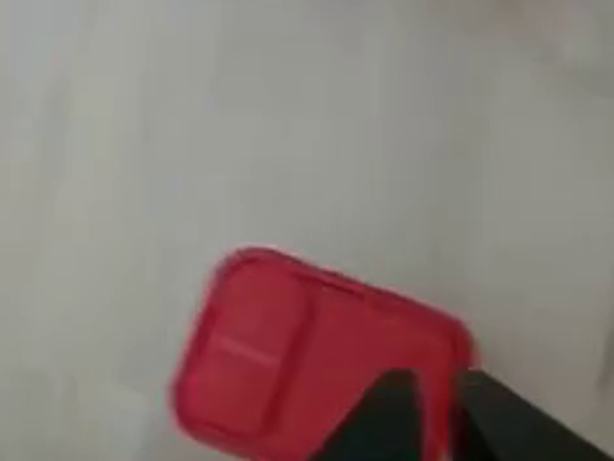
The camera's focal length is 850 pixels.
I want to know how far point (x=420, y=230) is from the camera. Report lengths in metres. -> 0.275 metres
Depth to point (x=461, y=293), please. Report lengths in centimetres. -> 27.1 centimetres
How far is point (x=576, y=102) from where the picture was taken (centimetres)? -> 27.5 centimetres
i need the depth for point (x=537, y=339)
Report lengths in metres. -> 0.266 metres
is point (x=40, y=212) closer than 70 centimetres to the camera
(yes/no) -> yes
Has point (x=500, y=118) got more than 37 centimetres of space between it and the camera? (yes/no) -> no
